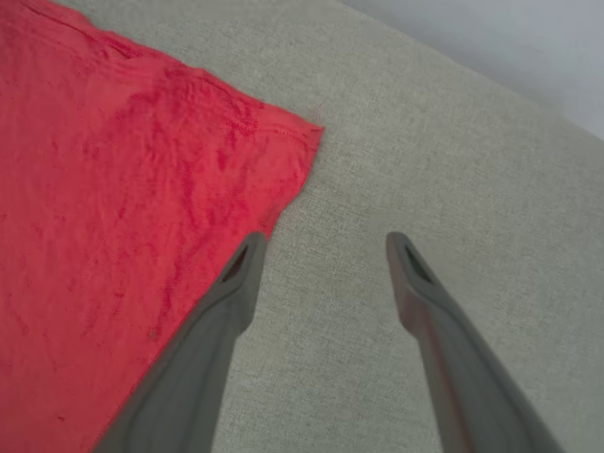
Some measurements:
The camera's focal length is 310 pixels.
1. Tell me how far it is between the pale wall at 548,57 and pixel 591,211.
a) 4.9 centimetres
b) 8.1 centimetres
c) 22.3 centimetres
d) 13.4 centimetres
c
2. Tell me how far it is between pixel 305,362 and pixel 289,80.
a) 20.2 centimetres
b) 36.7 centimetres
a
3. Tell me how far it is between pixel 89,233 and pixel 585,82.
a) 54.4 centimetres
b) 25.7 centimetres
a
4. Tell me how far it is between pixel 48,418 and pixel 471,27.
a) 82.0 centimetres
b) 122.4 centimetres
c) 54.9 centimetres
c
5. The pale wall at 548,57 is how far from the camera?
a) 22.0 centimetres
b) 34.6 centimetres
b
6. Compare the depth of pixel 89,233 and pixel 591,211; which is closer to the camera?
a) pixel 591,211
b) pixel 89,233
b
